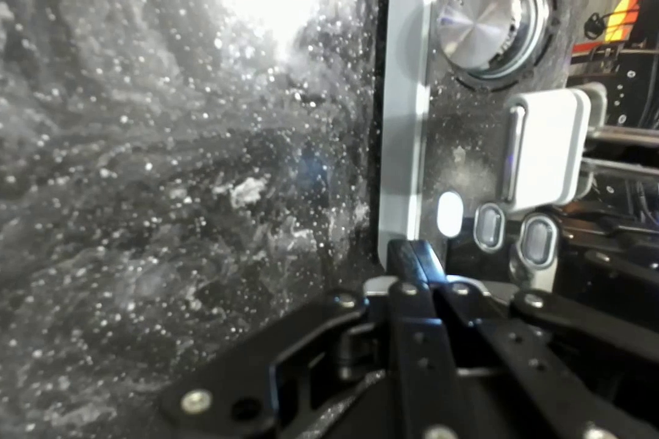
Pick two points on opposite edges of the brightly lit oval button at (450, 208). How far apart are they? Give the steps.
Real span ≈ 1.7 cm
Edges: (450, 191), (450, 238)
Span in the image = 238 − 191 = 47 px
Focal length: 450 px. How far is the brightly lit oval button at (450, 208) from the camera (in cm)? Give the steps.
Distance = focal length × real span ÷ span in the image = 450 × 1.7 ÷ 47 = 16.3 cm
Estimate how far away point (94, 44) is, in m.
0.123
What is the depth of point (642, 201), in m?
0.118
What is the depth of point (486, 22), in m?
0.128
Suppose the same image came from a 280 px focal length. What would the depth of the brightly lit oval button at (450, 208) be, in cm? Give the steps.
Distance = focal length × real span ÷ span in the image = 280 × 1.7 ÷ 47 = 10.1 cm
